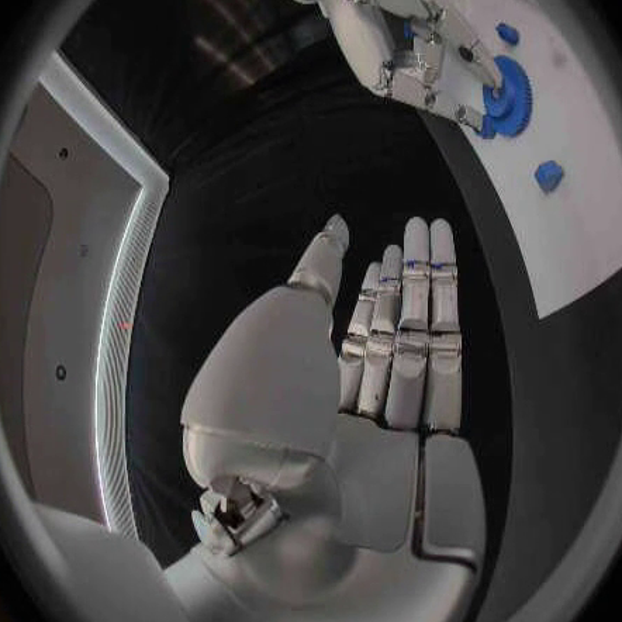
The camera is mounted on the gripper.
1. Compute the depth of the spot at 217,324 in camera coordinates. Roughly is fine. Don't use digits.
Thirty inches.
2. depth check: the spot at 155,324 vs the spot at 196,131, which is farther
The spot at 196,131.
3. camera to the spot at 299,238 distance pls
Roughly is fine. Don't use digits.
Thirty inches.
